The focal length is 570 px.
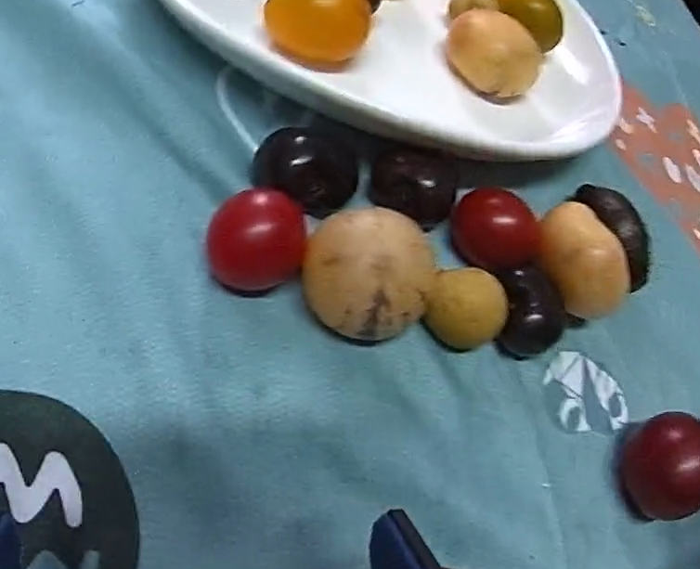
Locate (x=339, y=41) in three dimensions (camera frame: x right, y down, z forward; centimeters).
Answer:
(0.1, -9.7, 21.5)

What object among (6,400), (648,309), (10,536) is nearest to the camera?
(10,536)

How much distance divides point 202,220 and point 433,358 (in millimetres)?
89

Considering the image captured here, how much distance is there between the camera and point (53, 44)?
0.660 ft

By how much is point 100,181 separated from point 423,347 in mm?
122

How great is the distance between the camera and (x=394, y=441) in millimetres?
170

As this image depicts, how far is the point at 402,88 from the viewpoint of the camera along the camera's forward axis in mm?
241

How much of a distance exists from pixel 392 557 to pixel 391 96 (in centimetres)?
18.7

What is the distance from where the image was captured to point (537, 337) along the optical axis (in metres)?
0.191

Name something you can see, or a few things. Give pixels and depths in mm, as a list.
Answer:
- single red apple (667,466): 175 mm
- white oval plate (547,101): 275 mm

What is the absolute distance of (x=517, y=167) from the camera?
24.6 centimetres

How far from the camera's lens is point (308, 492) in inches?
6.05

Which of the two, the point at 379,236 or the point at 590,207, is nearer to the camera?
the point at 379,236

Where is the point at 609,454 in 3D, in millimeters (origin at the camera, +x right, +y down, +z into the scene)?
(105, 60, 200)

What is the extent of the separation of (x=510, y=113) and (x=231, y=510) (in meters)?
0.214

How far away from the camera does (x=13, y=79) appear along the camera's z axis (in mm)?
189

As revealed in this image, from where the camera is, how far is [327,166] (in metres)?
0.186

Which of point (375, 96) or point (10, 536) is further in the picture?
point (375, 96)
